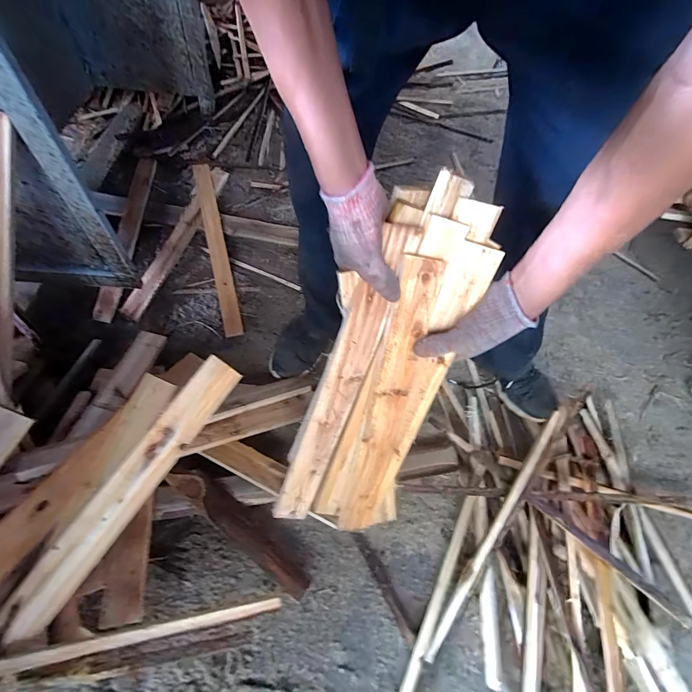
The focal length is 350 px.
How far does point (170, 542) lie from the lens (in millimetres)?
618

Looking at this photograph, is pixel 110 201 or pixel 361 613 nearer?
pixel 361 613

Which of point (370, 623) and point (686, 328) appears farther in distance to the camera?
point (686, 328)

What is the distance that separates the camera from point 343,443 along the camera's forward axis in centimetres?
54.8

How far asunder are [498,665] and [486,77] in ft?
6.471

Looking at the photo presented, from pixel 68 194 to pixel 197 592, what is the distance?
66.8 centimetres

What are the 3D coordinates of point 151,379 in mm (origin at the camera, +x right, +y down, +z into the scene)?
(-285, 49, 509)

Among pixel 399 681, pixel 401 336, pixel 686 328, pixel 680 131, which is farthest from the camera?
pixel 686 328

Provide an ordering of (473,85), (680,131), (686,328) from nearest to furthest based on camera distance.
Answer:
(680,131) < (686,328) < (473,85)

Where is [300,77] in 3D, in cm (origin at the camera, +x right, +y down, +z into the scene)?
(-4.1, -23.9, 31.5)

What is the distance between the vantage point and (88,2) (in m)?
0.857

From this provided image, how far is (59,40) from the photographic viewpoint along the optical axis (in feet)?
3.173

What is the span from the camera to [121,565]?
52.8 centimetres

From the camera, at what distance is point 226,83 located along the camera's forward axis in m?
1.238

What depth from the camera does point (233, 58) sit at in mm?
1239

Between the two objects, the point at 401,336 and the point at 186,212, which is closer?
the point at 401,336

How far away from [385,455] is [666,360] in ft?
2.958

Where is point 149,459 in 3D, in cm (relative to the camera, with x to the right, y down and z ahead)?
(-26.2, 15.1, 46.2)

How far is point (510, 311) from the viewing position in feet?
1.390

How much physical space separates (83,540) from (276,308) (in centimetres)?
59.9

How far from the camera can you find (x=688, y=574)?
720mm

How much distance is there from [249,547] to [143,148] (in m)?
1.146

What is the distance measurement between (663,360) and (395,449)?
34.71 inches
